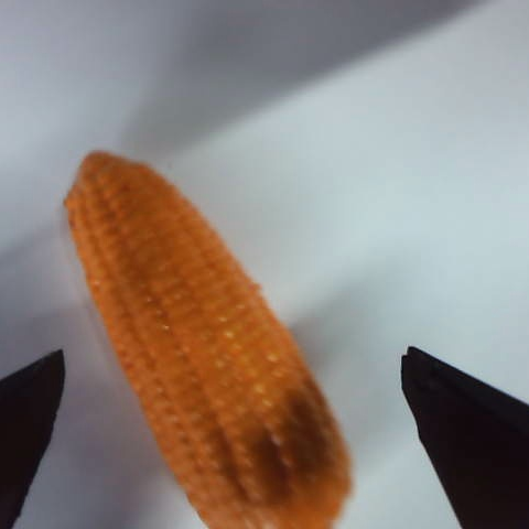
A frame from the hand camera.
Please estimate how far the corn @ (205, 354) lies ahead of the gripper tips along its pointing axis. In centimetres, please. The corn @ (205, 354): 1.0 centimetres.
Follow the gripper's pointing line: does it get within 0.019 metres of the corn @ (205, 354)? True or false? True
